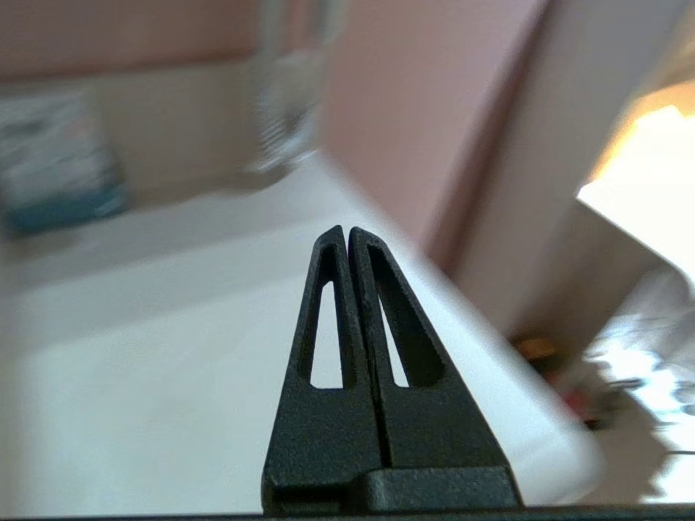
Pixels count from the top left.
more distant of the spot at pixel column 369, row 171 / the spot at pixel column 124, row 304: spot at pixel column 369, row 171
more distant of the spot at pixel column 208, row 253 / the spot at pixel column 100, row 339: spot at pixel column 208, row 253
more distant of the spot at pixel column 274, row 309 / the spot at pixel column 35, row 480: spot at pixel column 274, row 309
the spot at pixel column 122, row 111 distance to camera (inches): 18.1
